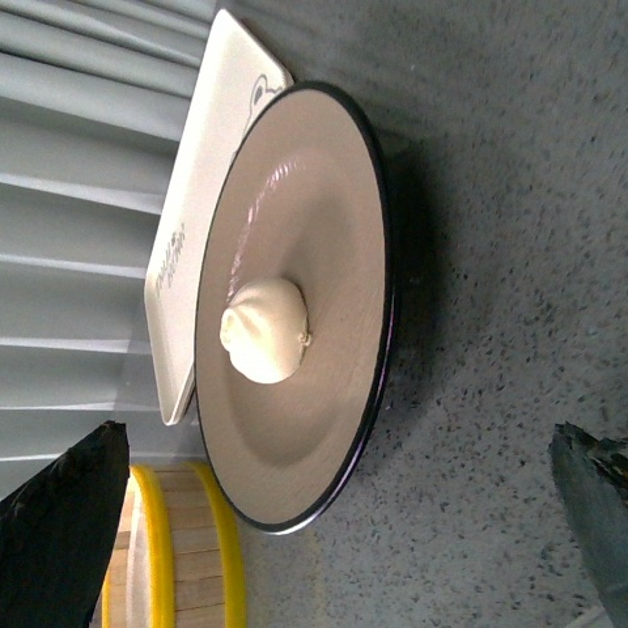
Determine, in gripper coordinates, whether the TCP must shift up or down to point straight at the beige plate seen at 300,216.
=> For pointing at the beige plate seen at 300,216, the required vertical shift in gripper coordinates is down.
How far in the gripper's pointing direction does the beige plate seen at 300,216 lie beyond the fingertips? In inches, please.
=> 8.1 in along the approach axis.
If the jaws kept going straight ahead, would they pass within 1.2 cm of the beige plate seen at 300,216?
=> no
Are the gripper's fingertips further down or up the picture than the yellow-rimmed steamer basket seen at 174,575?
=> In the picture, the gripper's fingertips appear further up.
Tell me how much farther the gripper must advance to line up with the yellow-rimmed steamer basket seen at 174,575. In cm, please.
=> Something like 14.6 cm.
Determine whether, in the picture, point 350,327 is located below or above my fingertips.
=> In the picture, point 350,327 is above the fingertips.
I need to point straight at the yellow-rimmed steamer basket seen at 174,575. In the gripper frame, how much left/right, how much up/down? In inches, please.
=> The gripper should go 3.3 in to the left and 10.3 in down.
